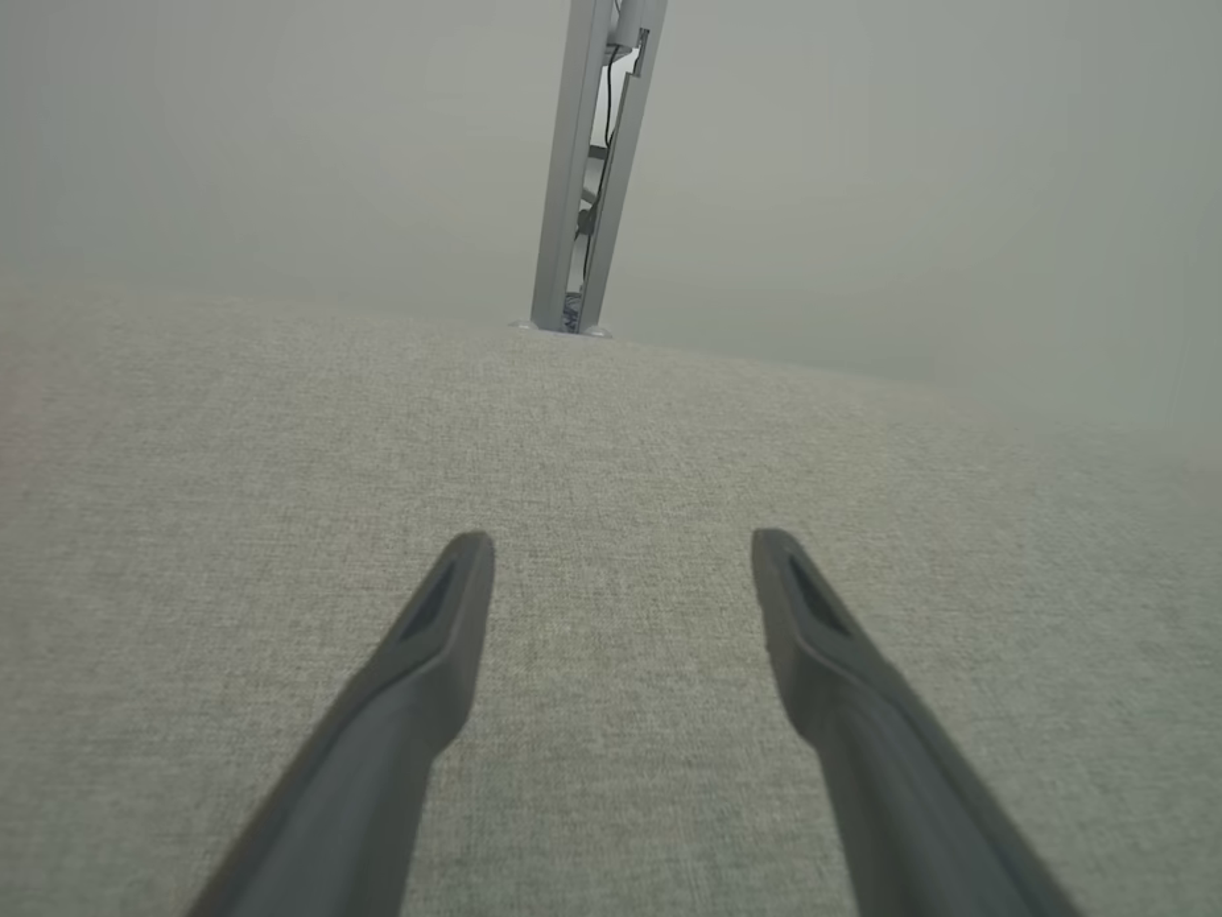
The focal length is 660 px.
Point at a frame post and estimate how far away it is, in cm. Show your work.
Pixel: (581, 170)
Endpoints: (550, 158), (632, 169)
Size in pixels = √((632 − 550)² + (169 − 158)²) = 83 px
Real size ≈ 7.3 cm
Depth = focal length × real size ÷ size in pixels = 660 × 7.3 ÷ 83 = 58.0 cm
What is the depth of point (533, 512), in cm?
21.3
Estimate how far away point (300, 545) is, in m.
0.182
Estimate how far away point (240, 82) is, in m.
0.497
